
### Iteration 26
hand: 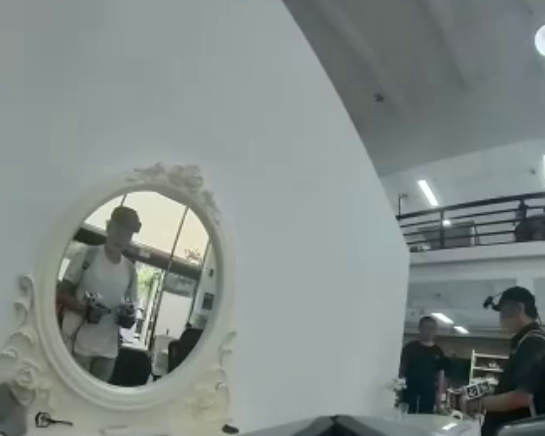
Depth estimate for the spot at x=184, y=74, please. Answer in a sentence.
The camera sees the spot at x=184, y=74 at a depth of 3.0 ft.

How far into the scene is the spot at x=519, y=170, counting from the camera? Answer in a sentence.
The spot at x=519, y=170 has a depth from the camera of 12.4 ft.

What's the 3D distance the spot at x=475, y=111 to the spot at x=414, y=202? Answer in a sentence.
A straight line from the spot at x=475, y=111 to the spot at x=414, y=202 would be 7.2 ft long.


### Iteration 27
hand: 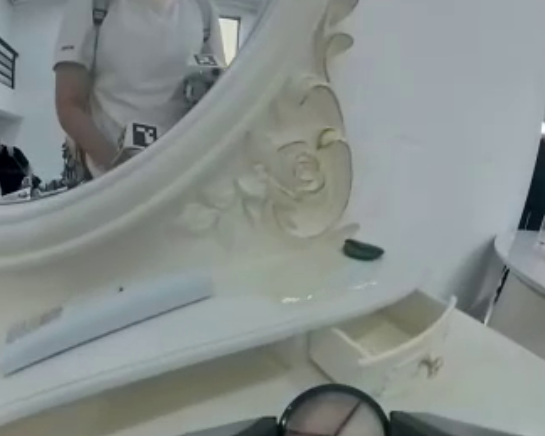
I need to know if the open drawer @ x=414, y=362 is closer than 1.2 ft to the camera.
Yes

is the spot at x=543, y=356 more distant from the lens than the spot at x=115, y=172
Yes


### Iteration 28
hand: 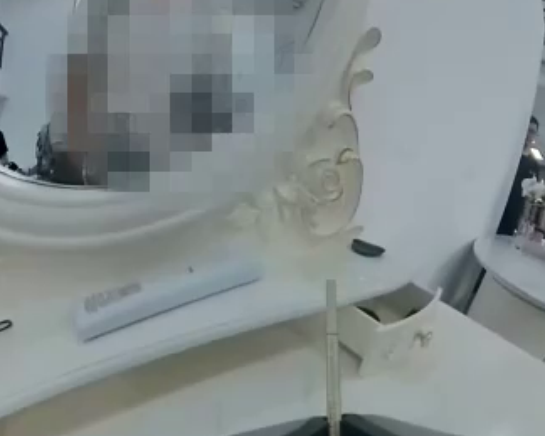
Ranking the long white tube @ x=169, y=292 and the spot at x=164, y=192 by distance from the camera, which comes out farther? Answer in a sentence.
Seen from the camera, of the long white tube @ x=169, y=292 and the spot at x=164, y=192 the further one is the spot at x=164, y=192.

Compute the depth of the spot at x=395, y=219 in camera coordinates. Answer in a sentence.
From the viewpoint of this photo, the spot at x=395, y=219 is 1.8 ft away.

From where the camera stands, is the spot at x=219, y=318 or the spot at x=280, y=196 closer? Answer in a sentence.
Weighing the spot at x=219, y=318 against the spot at x=280, y=196 for camera distance, the nearer is the spot at x=219, y=318.

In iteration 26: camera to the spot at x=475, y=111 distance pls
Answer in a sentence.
The range from the camera to the spot at x=475, y=111 is 12.8 ft.

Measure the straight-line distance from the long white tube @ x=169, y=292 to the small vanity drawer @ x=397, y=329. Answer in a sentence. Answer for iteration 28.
Taking depth into account, the long white tube @ x=169, y=292 and the small vanity drawer @ x=397, y=329 are 0.8 ft apart.

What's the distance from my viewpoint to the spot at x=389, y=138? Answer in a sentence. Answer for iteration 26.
The range from the camera to the spot at x=389, y=138 is 16.0 ft.

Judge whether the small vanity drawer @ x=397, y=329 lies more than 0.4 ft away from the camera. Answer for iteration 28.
Yes

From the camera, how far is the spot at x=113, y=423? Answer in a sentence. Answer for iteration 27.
From the lens, the spot at x=113, y=423 is about 0.6 ft away.

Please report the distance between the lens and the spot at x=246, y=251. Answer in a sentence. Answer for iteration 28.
From where the picture was taken, the spot at x=246, y=251 is about 1.1 ft away.

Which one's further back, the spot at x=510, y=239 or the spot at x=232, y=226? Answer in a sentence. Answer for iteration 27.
Comparing how far the spot at x=510, y=239 and the spot at x=232, y=226 are from the camera, the farther is the spot at x=510, y=239.

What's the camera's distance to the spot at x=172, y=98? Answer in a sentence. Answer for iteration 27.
The depth at the spot at x=172, y=98 is 0.8 ft.

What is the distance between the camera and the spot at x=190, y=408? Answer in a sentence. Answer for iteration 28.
The spot at x=190, y=408 is at a depth of 0.7 ft.

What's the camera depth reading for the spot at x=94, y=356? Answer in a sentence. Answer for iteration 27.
The estimated depth of the spot at x=94, y=356 from the camera is 0.5 ft.

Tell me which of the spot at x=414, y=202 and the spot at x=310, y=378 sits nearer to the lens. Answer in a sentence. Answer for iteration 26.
Measured from the camera, the closer of the spot at x=414, y=202 and the spot at x=310, y=378 is the spot at x=310, y=378.

